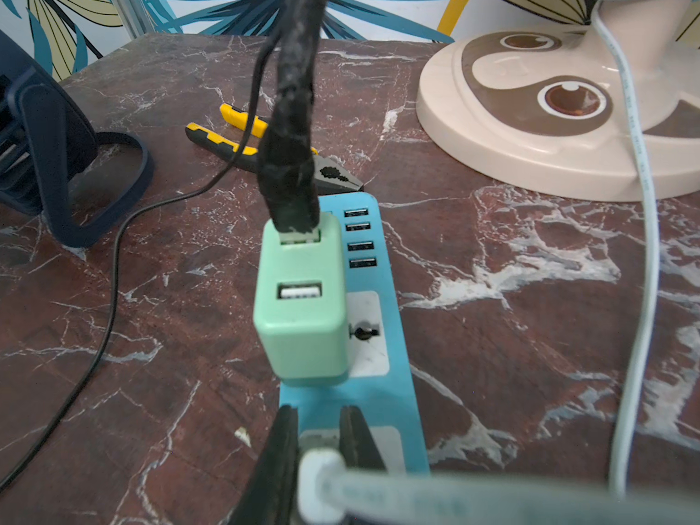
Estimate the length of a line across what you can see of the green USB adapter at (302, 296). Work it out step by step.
Physical size ≈ 2.7 cm
Endpoints: (255, 299), (346, 294)
Apparent size = √((346 - 255)² + (299 - 294)²) = 91 px
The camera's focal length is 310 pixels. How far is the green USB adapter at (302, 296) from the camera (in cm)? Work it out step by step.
Distance from the camera = focal length × physical size / apparent size = 310 × 2.7 / 91 = 9.2 cm
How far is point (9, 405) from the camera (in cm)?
15.6
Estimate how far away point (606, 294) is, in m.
0.154
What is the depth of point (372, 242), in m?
0.149
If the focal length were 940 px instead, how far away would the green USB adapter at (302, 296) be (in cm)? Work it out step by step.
Distance from the camera = focal length × physical size / apparent size = 940 × 2.7 / 91 = 27.9 cm
